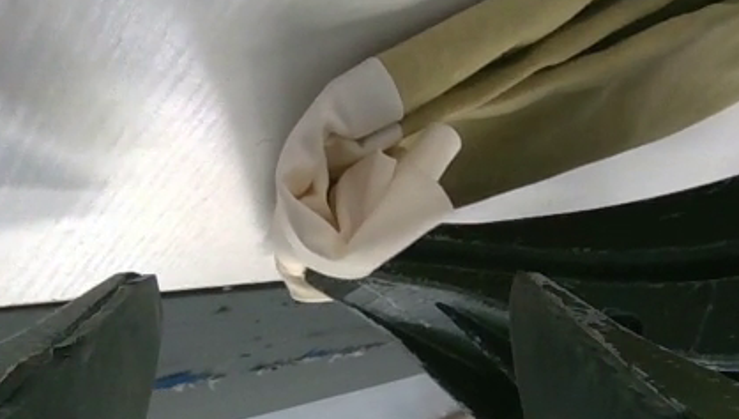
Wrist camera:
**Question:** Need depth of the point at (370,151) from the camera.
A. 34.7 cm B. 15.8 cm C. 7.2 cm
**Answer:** B

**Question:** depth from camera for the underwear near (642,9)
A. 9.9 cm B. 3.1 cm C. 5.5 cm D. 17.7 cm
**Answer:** D

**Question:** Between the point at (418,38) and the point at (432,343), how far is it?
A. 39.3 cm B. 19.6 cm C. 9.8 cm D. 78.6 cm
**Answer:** C

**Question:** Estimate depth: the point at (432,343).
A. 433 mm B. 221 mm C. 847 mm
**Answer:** B

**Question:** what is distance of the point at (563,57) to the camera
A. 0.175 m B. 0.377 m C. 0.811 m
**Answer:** A

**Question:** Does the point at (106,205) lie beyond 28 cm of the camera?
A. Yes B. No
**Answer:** B

